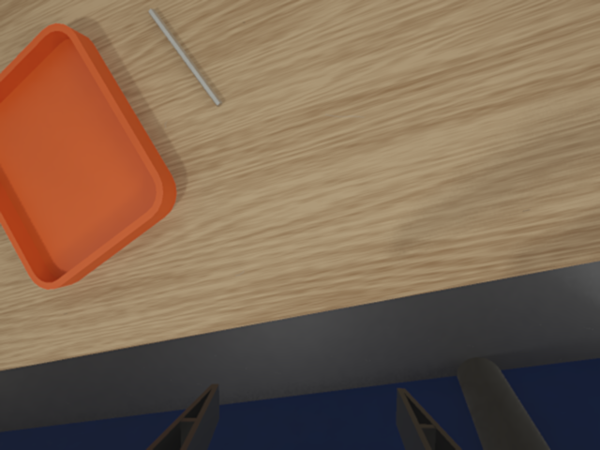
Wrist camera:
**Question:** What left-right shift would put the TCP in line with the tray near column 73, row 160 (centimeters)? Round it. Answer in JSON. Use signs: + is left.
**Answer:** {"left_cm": 16}

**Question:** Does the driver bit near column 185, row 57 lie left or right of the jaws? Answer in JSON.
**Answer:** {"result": "left"}

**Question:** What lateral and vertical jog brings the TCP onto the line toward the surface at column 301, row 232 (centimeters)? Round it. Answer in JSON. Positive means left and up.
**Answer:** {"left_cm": 0, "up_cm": 5}

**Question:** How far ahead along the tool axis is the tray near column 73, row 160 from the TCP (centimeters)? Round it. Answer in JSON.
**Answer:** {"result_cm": 12}

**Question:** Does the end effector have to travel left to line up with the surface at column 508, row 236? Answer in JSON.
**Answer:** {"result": false}

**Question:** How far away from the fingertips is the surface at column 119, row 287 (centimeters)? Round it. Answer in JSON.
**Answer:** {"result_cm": 17}

